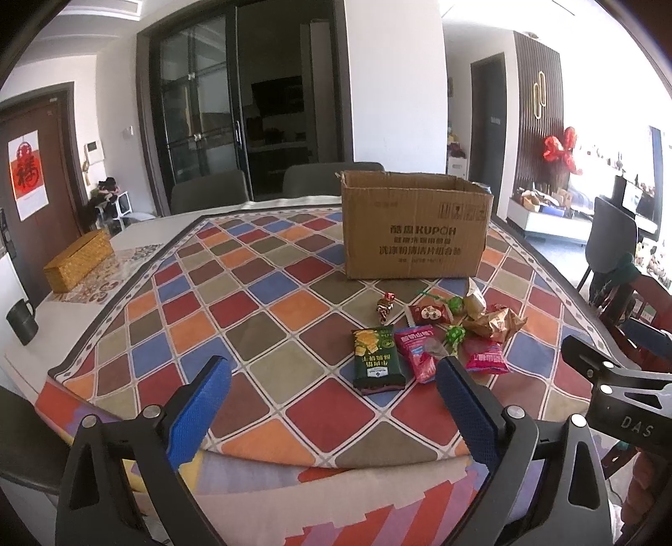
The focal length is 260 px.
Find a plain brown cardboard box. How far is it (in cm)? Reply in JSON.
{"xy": [407, 226], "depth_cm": 35.5}
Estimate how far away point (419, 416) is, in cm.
22.0
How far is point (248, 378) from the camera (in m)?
0.27
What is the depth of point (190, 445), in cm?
6.3
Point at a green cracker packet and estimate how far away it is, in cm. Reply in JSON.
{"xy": [376, 359], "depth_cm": 26.1}
